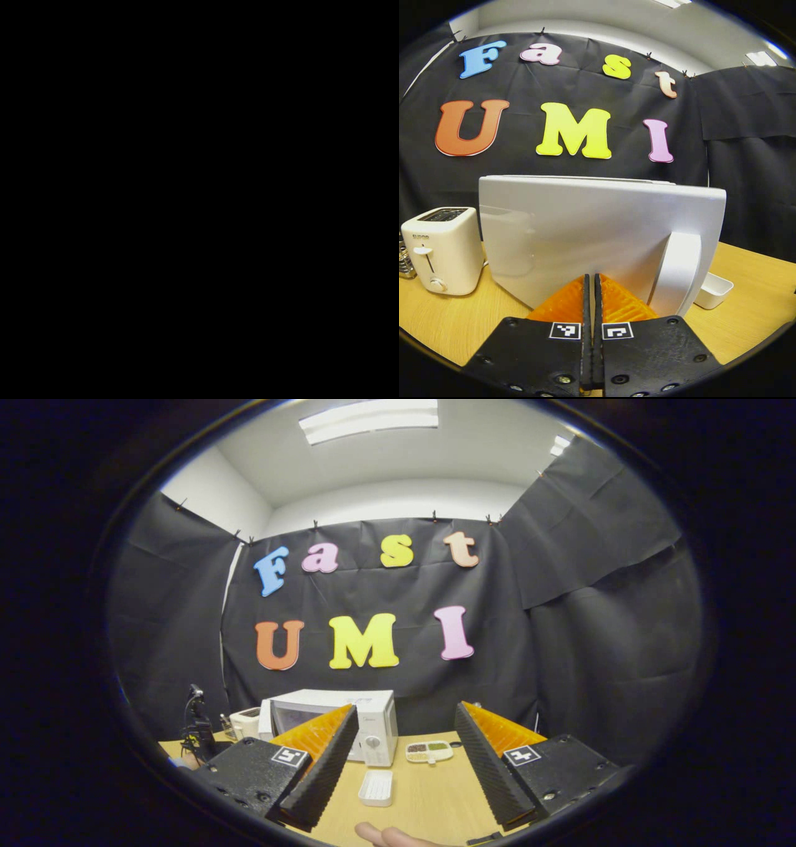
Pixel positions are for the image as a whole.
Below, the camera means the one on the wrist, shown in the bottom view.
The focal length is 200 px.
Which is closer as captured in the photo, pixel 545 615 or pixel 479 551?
pixel 545 615

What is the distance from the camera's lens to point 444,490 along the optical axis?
61.49 inches

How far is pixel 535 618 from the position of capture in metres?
0.82

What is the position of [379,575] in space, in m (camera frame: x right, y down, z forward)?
(-0.119, -0.320, 1.056)

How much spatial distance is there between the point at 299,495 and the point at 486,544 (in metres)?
2.25

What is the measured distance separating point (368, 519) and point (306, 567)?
56.3 centimetres

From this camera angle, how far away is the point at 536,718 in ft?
2.45

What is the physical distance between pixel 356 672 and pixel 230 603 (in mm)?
1020

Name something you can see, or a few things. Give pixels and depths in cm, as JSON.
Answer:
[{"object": "food dish", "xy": [428, 751], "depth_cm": 55.8}, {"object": "microwave", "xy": [367, 723], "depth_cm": 49.4}]

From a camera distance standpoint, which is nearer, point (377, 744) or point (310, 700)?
point (377, 744)

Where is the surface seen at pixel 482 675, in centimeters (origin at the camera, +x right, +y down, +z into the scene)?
(40.0, 28.1, 89.4)

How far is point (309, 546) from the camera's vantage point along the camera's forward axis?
3.635 feet

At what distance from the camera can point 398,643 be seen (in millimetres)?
963

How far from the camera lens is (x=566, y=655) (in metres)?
0.61

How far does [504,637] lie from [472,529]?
0.81 m

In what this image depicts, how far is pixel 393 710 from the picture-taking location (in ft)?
2.23

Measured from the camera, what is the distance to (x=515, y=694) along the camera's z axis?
2.709 feet

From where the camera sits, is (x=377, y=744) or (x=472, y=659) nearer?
(x=377, y=744)
